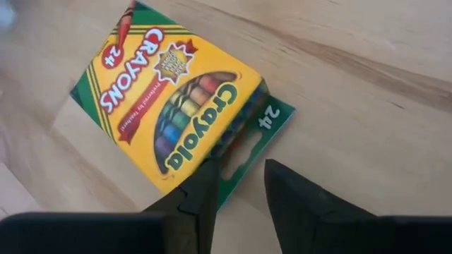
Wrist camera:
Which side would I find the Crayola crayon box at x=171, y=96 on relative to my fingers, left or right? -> left
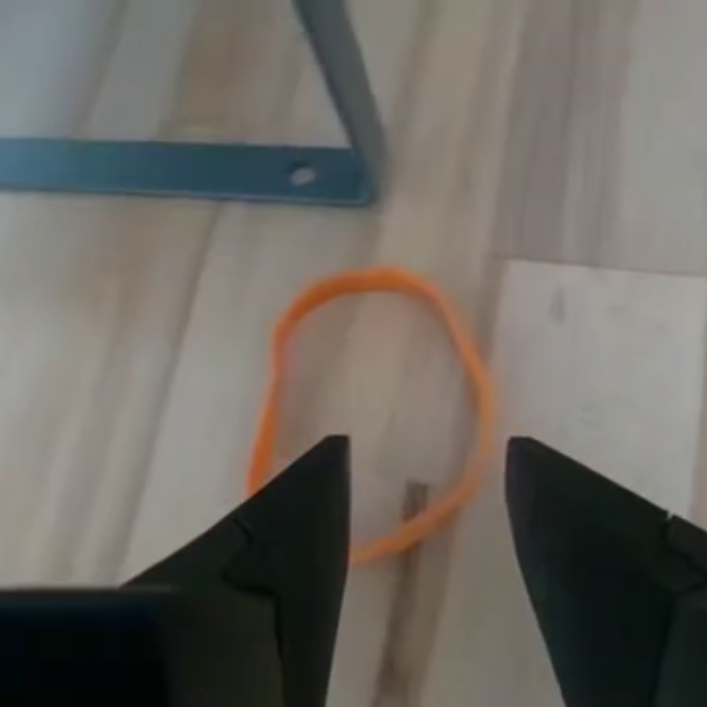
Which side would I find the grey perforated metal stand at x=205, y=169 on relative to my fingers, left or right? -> left
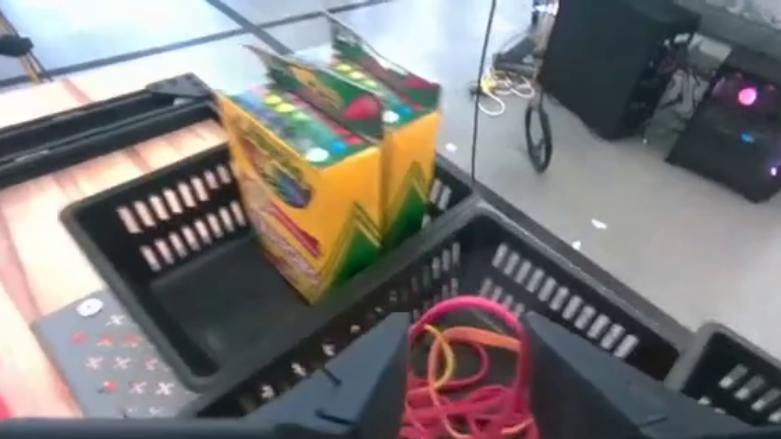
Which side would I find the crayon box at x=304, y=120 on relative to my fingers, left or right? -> left
